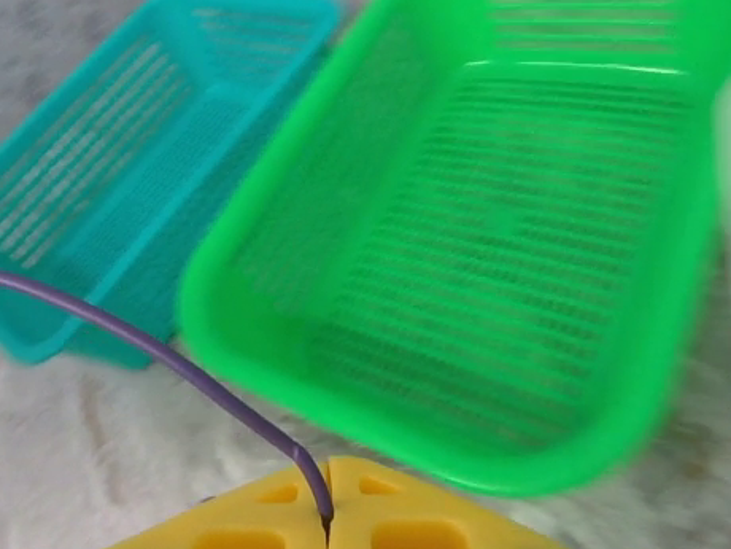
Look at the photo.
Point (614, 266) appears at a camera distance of 38.4 cm.
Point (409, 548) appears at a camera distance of 7.4 cm.
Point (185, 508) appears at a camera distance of 39.6 cm.
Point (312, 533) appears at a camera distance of 7.0 cm.
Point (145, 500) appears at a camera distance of 40.9 cm.
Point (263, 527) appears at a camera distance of 7.1 cm.
